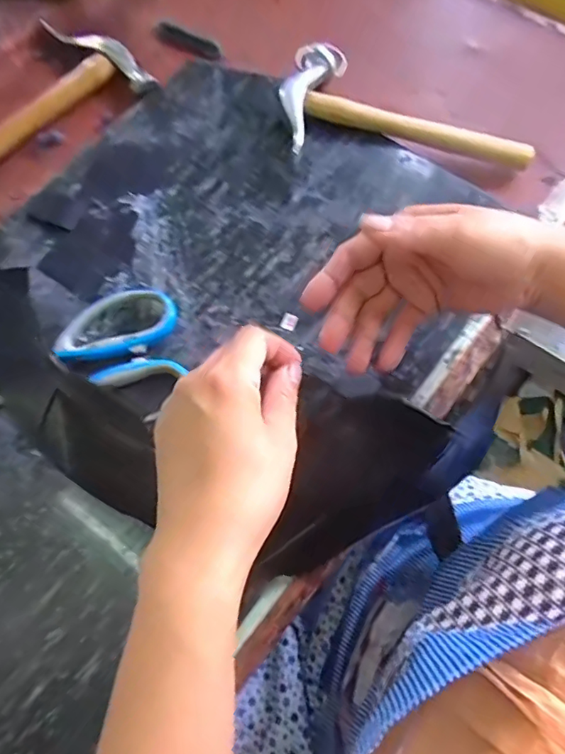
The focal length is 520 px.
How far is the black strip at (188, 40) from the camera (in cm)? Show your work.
Edge pixels: (154, 27), (222, 56)
True span ≈ 6.9 cm
Apparent span = √((222 − 154)² + (56 − 27)²) = 74 px
Depth = focal length × true span ÷ apparent span = 520 × 6.9 ÷ 74 = 48.5 cm
